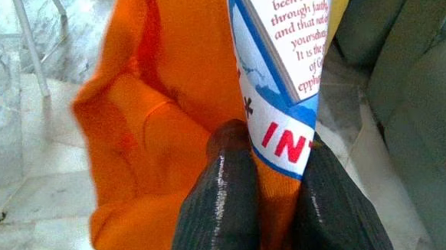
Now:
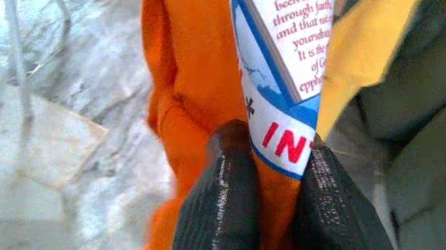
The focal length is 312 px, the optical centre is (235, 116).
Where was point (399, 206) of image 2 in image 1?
[380, 113]
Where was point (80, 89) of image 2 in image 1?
[86, 68]
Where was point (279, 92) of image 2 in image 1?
moved
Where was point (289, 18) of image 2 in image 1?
moved
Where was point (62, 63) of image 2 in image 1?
[66, 50]
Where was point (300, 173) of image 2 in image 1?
on the gripper
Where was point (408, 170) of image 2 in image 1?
[381, 80]
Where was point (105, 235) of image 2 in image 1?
hidden
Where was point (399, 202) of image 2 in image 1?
[380, 110]
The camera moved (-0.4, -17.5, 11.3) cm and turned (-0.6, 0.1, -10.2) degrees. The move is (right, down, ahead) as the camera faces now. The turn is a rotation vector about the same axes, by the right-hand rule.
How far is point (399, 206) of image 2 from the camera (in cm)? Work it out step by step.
In image 1: (380, 113)
Lens distortion: small
Corrected for the turn = (380, 113) rotated by (0.6, -0.1, 10.2) degrees = (378, 135)
Parallax in y = 135 − 206 = -71 px
Pixels from centre = 135 − 116 = 19 px
Depth = (focal length × move down − pixels from centre × move ahead) / parallax = (312 × (-17.5) − 19 × 11.3) / (-71) = (-5460 − 214.7) / (-71) = -5674.7 / (-71) = 79.9 cm
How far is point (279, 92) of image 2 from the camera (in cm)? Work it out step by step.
In image 1: it moved, so can't triangulate
Depth ≈ 6.0 cm
